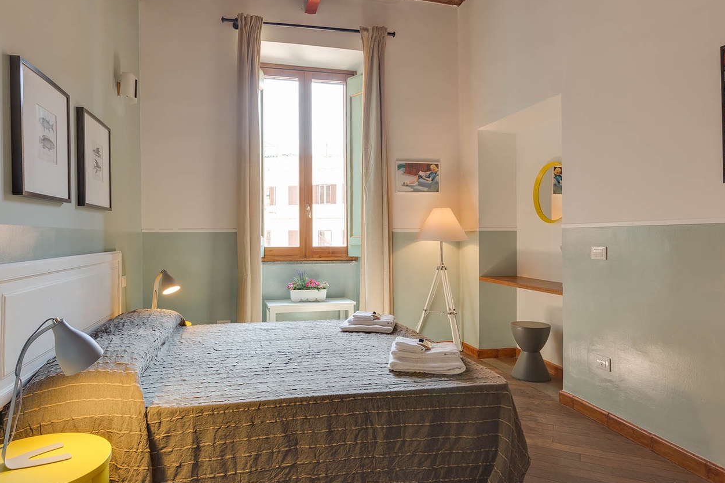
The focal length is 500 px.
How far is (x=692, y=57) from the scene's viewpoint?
2413 mm

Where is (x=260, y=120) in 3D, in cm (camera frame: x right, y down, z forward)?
(-95, -113, 473)

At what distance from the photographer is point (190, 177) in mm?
4481

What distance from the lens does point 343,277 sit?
514cm

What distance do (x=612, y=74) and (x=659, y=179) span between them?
2.49 feet

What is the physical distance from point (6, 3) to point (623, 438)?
363 centimetres

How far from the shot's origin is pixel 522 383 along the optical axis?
3.92 metres

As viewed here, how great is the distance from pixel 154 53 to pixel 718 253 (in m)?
4.38

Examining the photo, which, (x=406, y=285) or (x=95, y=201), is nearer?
(x=95, y=201)

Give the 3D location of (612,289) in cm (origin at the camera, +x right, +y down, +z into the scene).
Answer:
(154, 29, 302)

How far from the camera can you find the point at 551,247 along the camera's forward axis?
13.9ft

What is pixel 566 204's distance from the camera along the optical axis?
11.3 feet

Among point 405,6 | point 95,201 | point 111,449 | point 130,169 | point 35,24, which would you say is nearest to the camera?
point 111,449

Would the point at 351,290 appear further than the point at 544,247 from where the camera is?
Yes

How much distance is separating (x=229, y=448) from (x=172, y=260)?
285 centimetres

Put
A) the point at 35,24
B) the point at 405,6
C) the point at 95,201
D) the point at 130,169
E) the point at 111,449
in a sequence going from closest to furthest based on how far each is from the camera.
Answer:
the point at 111,449 → the point at 35,24 → the point at 95,201 → the point at 130,169 → the point at 405,6

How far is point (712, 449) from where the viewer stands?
2354 millimetres

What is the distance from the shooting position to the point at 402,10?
4.87 metres

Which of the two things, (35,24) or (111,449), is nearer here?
(111,449)

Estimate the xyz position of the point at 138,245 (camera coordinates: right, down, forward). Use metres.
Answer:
(-1.82, 0.03, 4.24)

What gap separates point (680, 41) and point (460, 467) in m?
2.35

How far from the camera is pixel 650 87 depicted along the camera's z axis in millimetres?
2680

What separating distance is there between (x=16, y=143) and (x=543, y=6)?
3431mm
